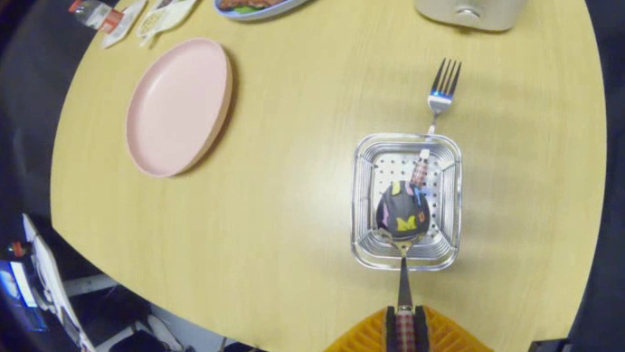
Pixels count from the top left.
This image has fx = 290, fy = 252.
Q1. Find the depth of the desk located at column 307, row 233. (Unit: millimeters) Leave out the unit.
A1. 325

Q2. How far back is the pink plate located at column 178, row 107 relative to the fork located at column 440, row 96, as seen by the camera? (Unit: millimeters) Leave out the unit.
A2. 111

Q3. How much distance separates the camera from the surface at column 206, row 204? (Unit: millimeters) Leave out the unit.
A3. 363

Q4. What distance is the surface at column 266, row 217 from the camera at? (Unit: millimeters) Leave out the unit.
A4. 339

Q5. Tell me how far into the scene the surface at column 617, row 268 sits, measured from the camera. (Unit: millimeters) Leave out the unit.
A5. 229

